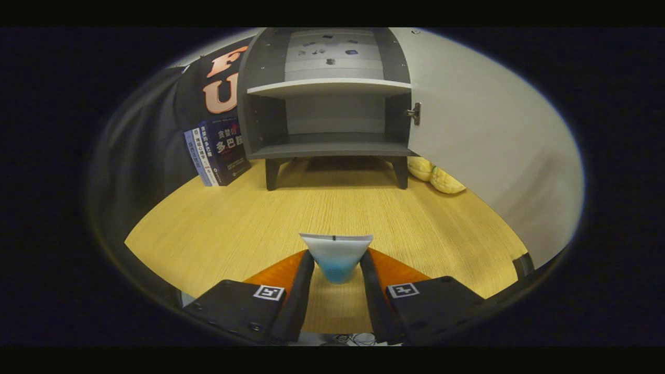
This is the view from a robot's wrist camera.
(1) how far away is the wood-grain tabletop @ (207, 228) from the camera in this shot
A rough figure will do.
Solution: 28 cm
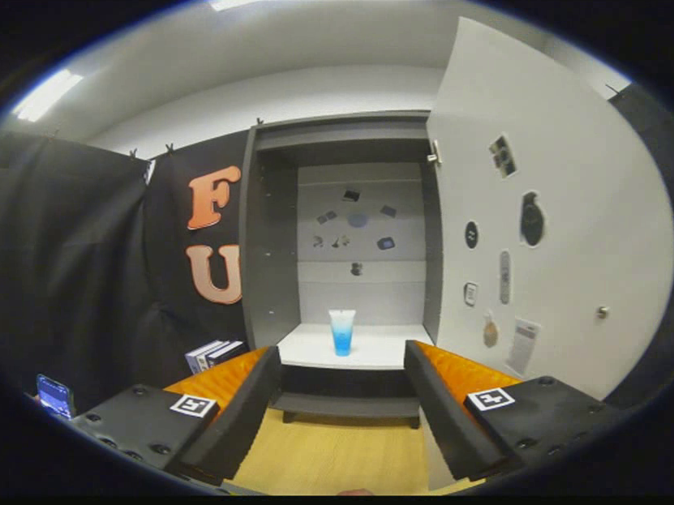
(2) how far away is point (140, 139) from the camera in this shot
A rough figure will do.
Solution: 134 cm
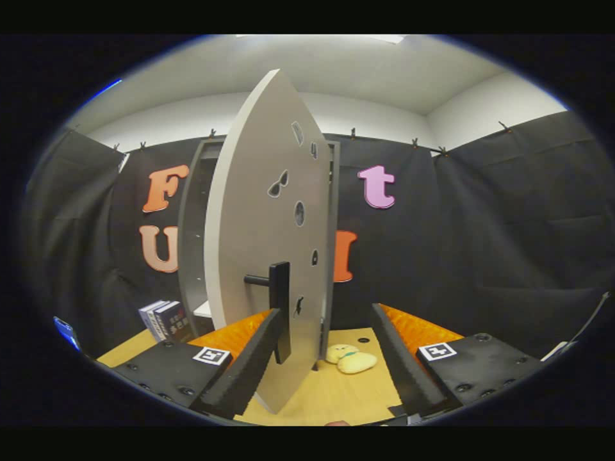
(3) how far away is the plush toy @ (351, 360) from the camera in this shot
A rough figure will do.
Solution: 58 cm
